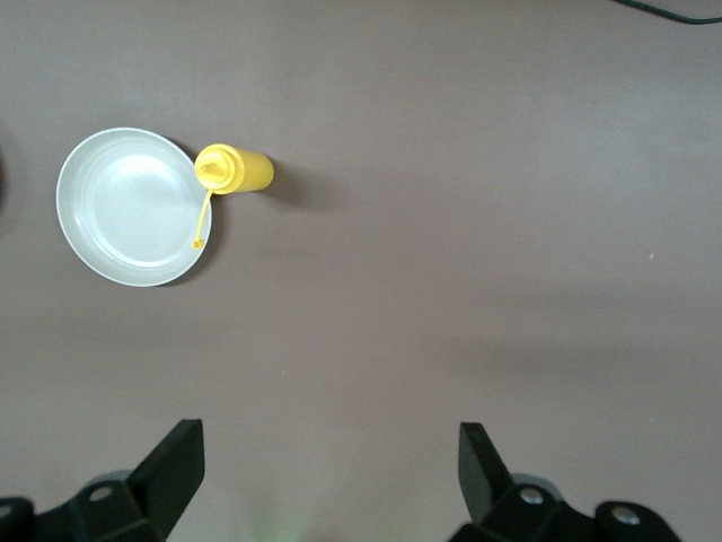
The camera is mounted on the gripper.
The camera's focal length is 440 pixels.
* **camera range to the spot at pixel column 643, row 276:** 55.7 centimeters
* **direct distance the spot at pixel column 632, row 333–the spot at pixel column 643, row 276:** 7.8 centimeters
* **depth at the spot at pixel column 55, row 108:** 54.7 centimeters
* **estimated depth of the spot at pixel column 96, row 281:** 59.2 centimeters
